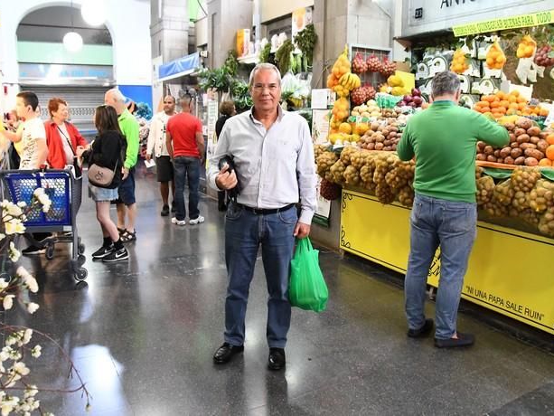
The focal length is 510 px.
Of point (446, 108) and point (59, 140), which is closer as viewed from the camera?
point (446, 108)

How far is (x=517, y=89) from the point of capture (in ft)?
16.6

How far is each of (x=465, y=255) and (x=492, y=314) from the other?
2.90 feet

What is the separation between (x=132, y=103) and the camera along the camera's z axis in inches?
265

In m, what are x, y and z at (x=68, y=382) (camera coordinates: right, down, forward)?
(-1.14, 0.96, 2.80)

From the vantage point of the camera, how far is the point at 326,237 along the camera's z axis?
561cm

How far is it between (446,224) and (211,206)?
5311 millimetres

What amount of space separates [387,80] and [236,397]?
162 inches

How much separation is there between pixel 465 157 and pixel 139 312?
2533 mm

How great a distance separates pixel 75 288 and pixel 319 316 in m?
2.09

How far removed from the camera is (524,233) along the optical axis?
344 centimetres

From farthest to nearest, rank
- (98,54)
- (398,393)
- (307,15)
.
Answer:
(98,54) → (307,15) → (398,393)

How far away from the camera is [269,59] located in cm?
735

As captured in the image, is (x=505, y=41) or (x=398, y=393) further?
(x=505, y=41)

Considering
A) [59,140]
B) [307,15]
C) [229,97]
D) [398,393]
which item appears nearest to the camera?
[398,393]

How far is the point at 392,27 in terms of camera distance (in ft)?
18.6

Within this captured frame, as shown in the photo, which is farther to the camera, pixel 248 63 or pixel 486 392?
pixel 248 63

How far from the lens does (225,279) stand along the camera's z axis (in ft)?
14.8

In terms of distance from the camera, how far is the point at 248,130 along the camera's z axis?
8.97 feet

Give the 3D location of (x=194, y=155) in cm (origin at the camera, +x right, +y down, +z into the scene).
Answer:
(-107, -69, 664)

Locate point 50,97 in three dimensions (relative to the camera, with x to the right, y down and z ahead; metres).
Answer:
(-7.30, -3.56, 16.47)

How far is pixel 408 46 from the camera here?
5759 millimetres

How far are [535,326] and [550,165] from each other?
3.58ft
